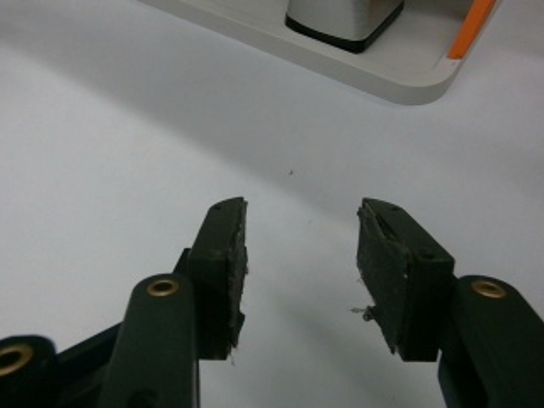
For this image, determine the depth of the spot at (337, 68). 19.1 centimetres
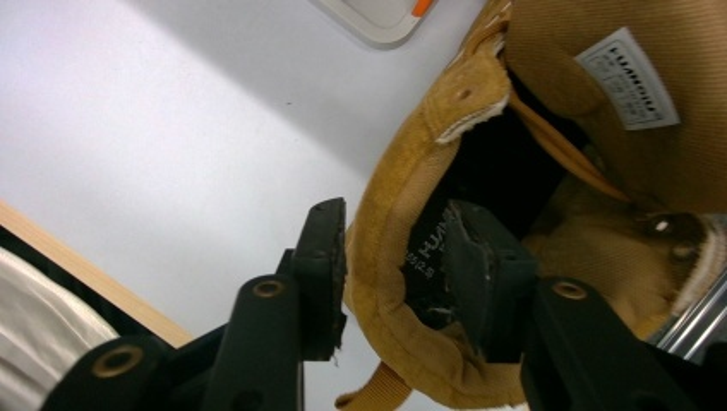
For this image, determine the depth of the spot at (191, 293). 25.9 centimetres
